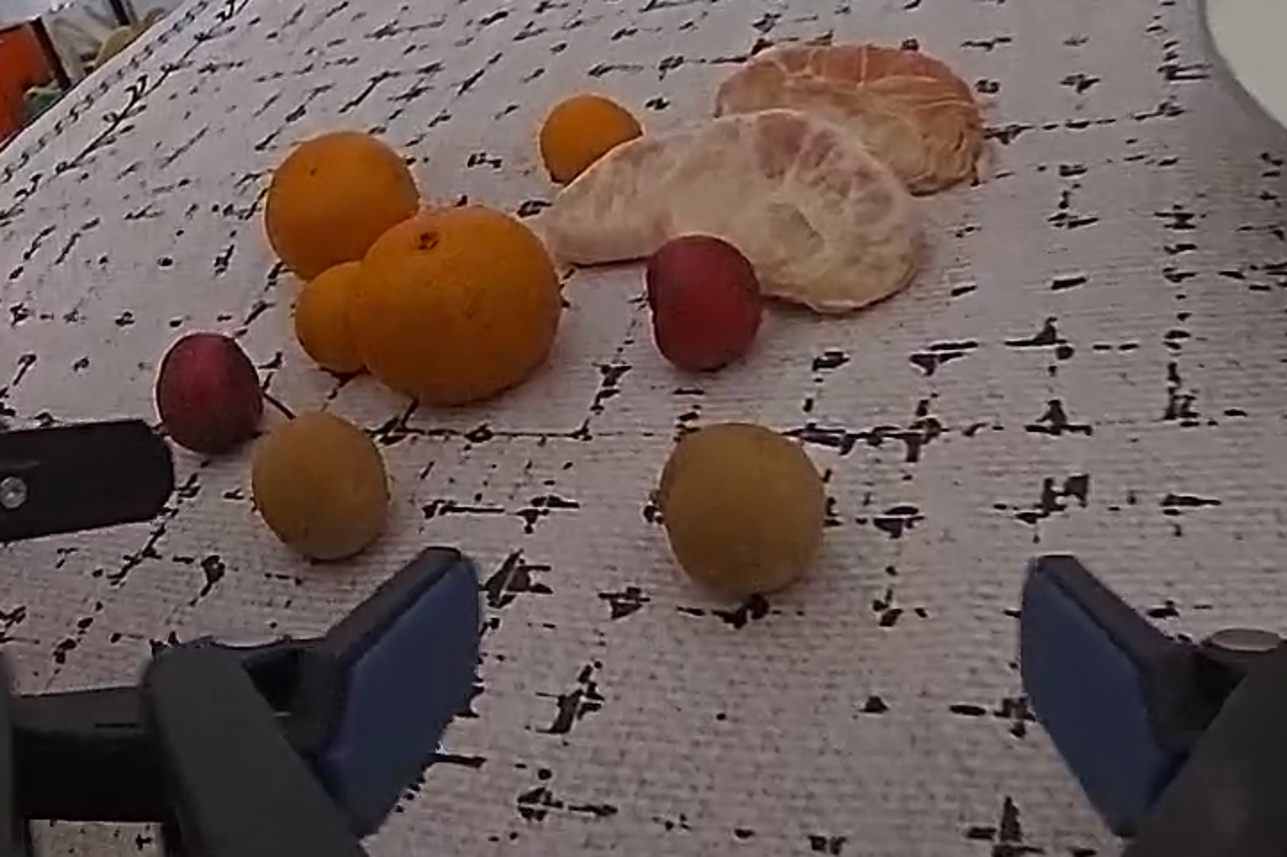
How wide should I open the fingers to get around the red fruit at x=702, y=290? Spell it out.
two centimetres
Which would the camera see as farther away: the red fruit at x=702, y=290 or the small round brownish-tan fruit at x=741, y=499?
the red fruit
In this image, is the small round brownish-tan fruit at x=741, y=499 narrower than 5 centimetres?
yep
